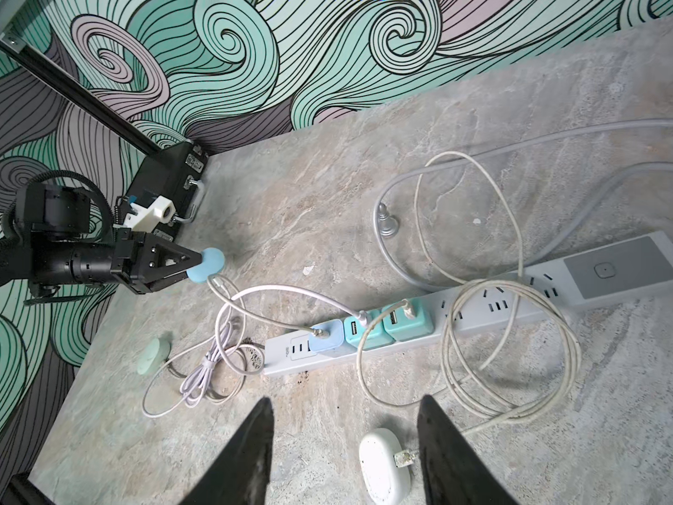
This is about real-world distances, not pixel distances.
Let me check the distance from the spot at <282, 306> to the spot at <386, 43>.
16.8 inches
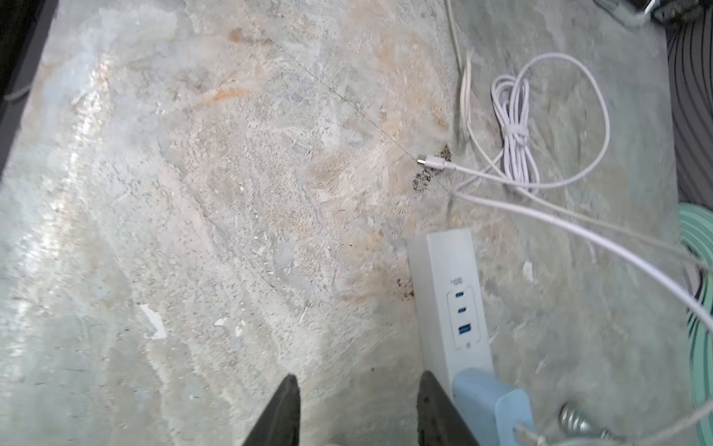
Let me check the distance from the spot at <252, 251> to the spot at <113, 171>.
3.6 inches
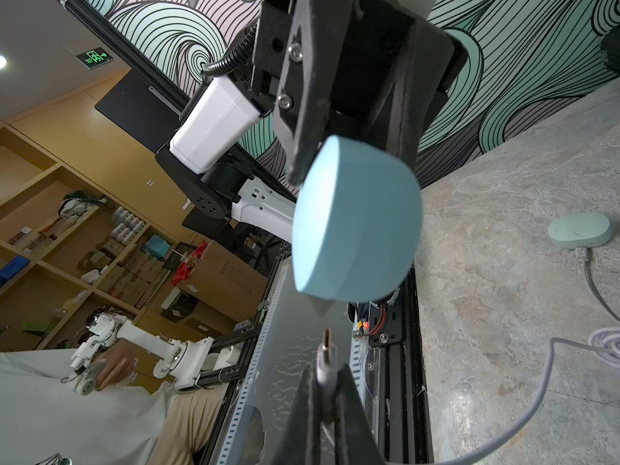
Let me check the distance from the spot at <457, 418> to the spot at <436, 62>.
15.1 inches
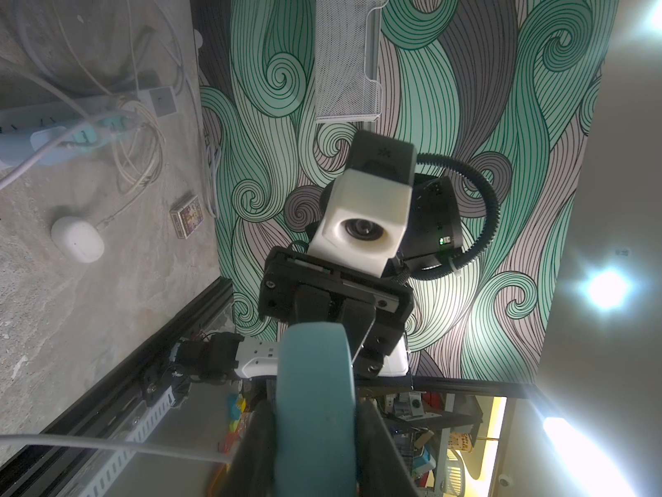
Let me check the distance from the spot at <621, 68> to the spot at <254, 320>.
43.6 inches
